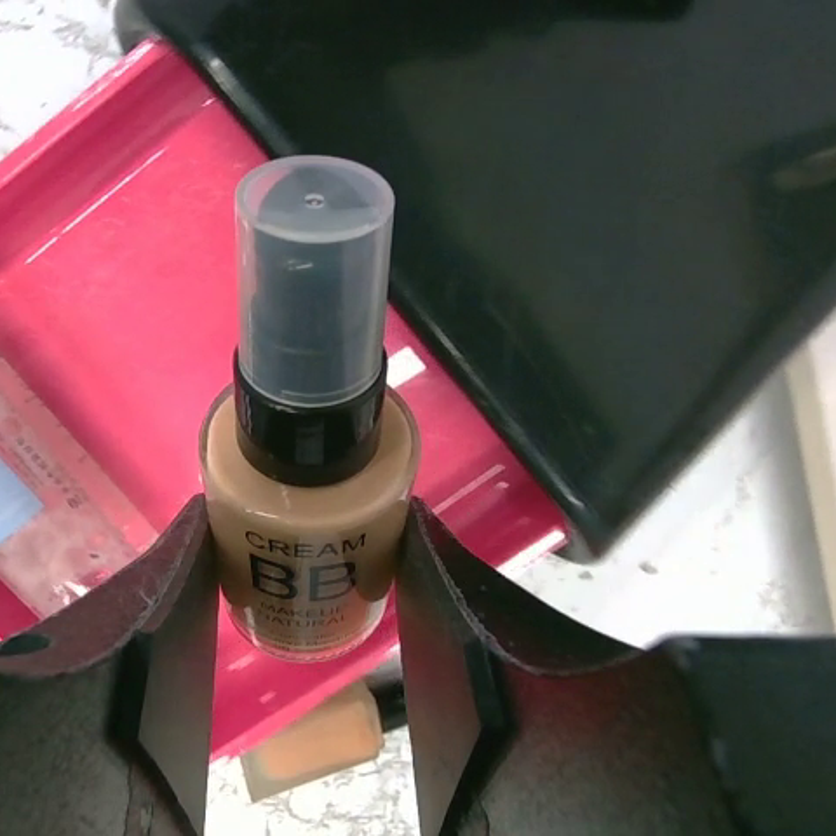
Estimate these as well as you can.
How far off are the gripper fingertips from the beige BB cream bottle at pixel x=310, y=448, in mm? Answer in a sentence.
From the end effector fingertips to the beige BB cream bottle at pixel x=310, y=448 it is 50 millimeters.
